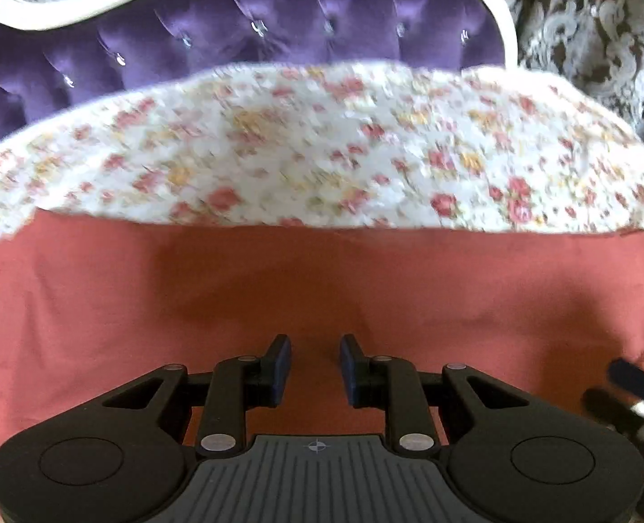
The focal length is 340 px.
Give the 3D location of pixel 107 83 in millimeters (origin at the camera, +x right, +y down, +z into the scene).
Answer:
(-309, -260, 360)

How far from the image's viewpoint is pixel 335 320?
186 millimetres

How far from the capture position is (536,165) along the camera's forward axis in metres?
0.28

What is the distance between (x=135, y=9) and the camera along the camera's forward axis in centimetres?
29.7

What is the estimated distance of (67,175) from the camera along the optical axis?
266 mm

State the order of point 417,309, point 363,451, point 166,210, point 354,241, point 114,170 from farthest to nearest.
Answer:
point 114,170 → point 166,210 → point 354,241 → point 417,309 → point 363,451

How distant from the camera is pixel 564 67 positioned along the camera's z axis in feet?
1.50

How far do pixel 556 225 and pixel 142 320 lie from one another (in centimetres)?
32.5

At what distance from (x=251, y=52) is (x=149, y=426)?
0.44 meters

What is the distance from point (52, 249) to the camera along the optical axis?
0.19 m

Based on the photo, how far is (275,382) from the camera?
9.8 centimetres

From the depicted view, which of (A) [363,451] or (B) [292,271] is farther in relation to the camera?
(B) [292,271]

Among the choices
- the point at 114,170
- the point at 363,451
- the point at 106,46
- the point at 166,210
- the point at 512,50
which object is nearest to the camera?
the point at 363,451

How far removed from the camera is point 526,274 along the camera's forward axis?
208 millimetres

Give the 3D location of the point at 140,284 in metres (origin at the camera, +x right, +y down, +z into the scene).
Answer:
(-0.113, 0.014, 0.187)

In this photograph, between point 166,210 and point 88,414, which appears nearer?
point 88,414

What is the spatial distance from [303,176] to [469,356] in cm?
17.8

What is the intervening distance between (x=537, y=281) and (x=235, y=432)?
22.6cm

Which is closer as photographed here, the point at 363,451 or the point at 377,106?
the point at 363,451

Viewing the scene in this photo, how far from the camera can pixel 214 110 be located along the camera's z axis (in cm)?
31.4

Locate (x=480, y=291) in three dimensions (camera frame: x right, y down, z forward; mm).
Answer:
(102, 19, 199)

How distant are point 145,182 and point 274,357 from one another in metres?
0.22

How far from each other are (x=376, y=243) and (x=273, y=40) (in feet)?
1.07
